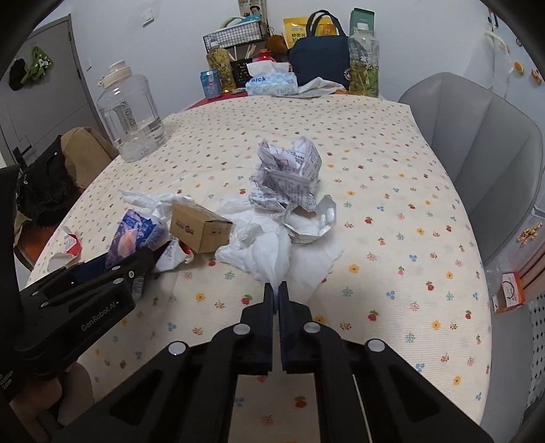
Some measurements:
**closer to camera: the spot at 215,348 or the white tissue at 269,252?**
The spot at 215,348

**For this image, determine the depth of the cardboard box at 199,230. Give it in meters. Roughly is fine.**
About 0.15 m

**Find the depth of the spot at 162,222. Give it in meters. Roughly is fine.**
About 0.16 m

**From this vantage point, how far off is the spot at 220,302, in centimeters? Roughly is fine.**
About 14 cm

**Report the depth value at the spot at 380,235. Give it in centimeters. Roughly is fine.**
About 16 cm

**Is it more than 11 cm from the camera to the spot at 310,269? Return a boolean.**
True

